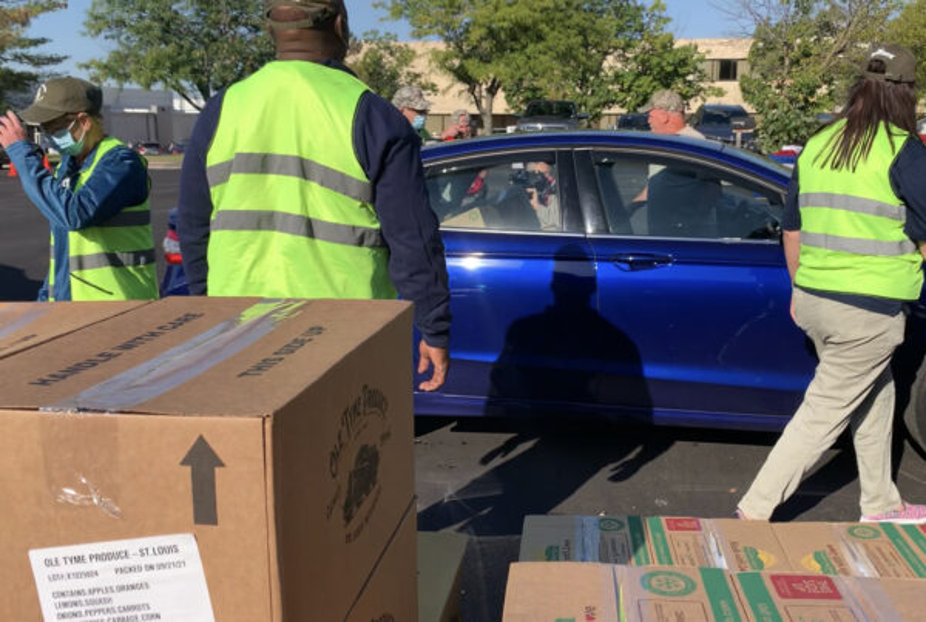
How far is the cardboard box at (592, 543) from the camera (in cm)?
223.0
